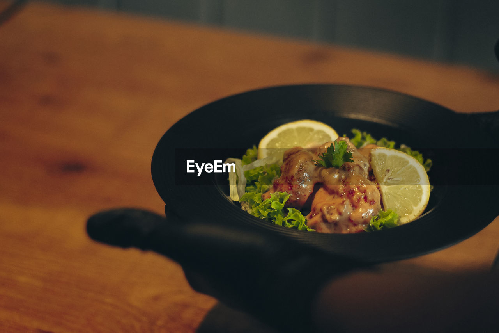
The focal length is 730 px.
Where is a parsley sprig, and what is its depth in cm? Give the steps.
Pixel: (335, 155)
Edges: (315, 164), (347, 147)
Size in pixels = √((347 − 315)² + (164 − 147)²) = 36 px
Real size ≈ 2.6 cm
Distance = focal length × real size / size in pixels = 730 × 2.6 / 36 = 52.7 cm
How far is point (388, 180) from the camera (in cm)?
54.8
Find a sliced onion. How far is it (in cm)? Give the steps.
Pixel: (232, 180)
Edges: (235, 158), (237, 200)
Size in pixels = √((237 − 235)² + (200 − 158)²) = 42 px
Real size ≈ 3.2 cm
Distance = focal length × real size / size in pixels = 730 × 3.2 / 42 = 55.6 cm
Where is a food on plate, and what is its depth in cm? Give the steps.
Pixel: (330, 181)
Edges: (230, 175), (429, 187)
Size in pixels = √((429 − 230)² + (187 − 175)²) = 199 px
Real size ≈ 14.6 cm
Distance = focal length × real size / size in pixels = 730 × 14.6 / 199 = 53.6 cm
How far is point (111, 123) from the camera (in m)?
0.793
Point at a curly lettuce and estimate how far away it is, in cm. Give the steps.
Pixel: (387, 143)
Edges: (344, 134), (432, 162)
Size in pixels = √((432 − 344)² + (162 − 134)²) = 92 px
Real size ≈ 7.6 cm
Distance = focal length × real size / size in pixels = 730 × 7.6 / 92 = 60.3 cm
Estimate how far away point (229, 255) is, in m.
0.426
